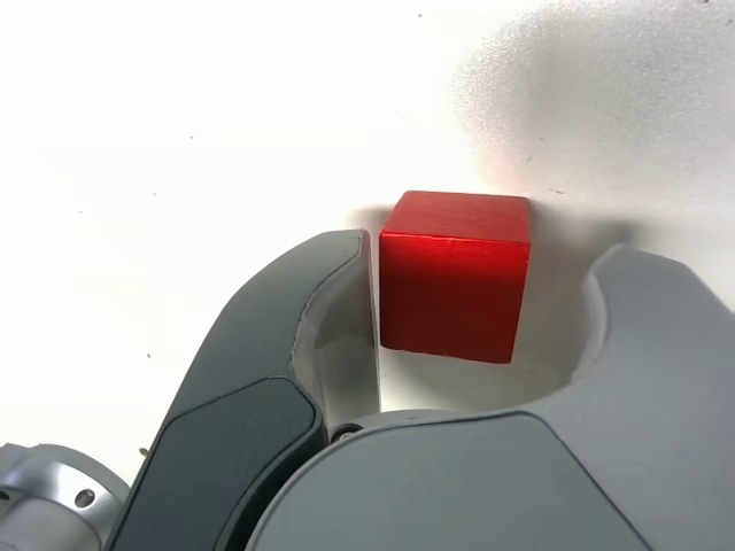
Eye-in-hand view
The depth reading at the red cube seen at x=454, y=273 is 12 centimetres.
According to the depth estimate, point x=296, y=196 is 17 centimetres from the camera.
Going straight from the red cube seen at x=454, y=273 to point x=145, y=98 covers 13 centimetres.
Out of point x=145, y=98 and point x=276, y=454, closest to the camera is point x=276, y=454.
